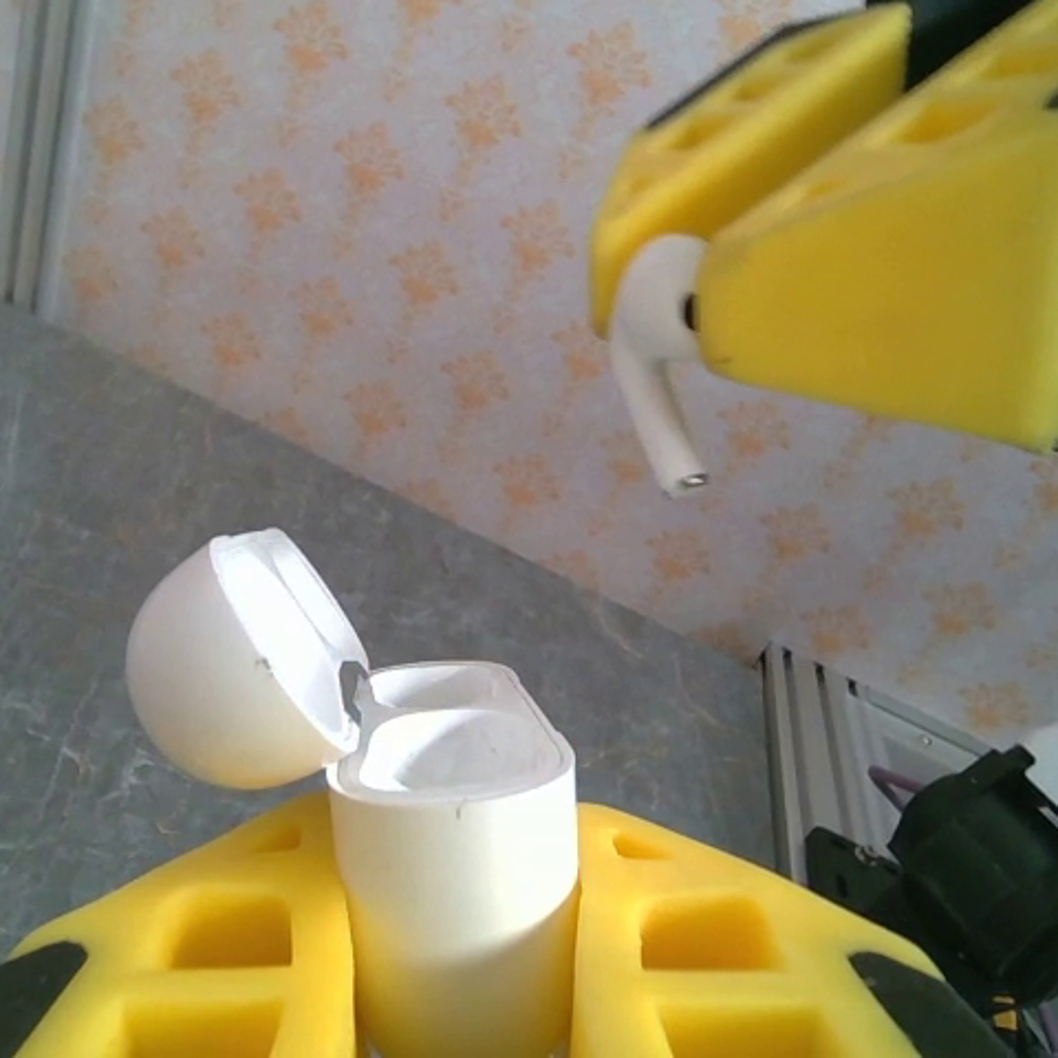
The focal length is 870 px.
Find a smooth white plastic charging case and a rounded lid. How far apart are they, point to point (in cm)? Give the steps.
Smooth white plastic charging case: at (479, 935), depth ≈ 6.6 cm
Rounded lid: at (239, 649), depth ≈ 6.5 cm
Gap across the image ≈ 2.9 cm
Depth gap = 6.6 − 6.5 = 0.1 cm
Distance = √(gap across the image² + depth gap²) = √(2.9² + 0.1²) = 2.9 cm
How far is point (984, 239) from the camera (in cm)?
8.4
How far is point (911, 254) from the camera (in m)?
0.087
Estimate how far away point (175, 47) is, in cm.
66.0
